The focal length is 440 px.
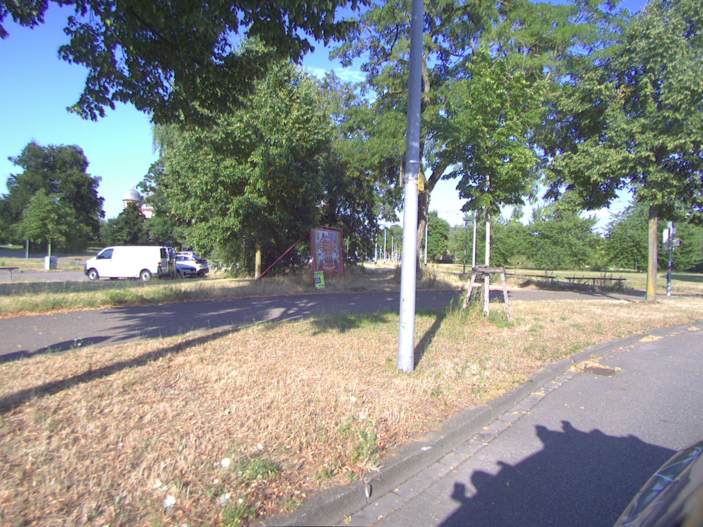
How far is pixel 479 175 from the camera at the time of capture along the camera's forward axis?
9.17 metres

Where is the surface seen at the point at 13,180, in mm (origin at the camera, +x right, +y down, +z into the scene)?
(-49647, -11690, 60312)

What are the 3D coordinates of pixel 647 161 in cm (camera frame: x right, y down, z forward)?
(912, -304, 1423)

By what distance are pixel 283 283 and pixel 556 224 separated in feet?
176

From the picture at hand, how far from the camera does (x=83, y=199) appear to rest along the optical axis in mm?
66248

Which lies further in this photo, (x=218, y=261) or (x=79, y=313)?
(x=218, y=261)

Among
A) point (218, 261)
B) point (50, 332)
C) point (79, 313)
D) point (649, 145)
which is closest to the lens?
point (50, 332)

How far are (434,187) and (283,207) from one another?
34.2 ft

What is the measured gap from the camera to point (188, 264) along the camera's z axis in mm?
26283

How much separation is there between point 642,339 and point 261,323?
292 inches

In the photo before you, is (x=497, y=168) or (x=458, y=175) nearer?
(x=497, y=168)

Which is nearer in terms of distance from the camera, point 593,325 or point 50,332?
point 50,332

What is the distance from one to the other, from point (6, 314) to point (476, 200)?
962 cm

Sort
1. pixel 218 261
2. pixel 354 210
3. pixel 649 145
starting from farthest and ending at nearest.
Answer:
pixel 354 210
pixel 218 261
pixel 649 145

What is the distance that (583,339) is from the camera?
26.5 feet

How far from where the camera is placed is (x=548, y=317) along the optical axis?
11.4m

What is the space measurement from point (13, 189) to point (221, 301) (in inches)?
2612

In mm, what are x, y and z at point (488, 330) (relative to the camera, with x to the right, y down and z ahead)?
(2592, 1229, 8572)

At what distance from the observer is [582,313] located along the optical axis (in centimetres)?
1267

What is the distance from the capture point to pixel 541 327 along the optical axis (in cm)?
908

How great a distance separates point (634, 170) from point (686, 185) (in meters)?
2.85

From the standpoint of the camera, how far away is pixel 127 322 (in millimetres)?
7793

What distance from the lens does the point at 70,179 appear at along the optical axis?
6115cm
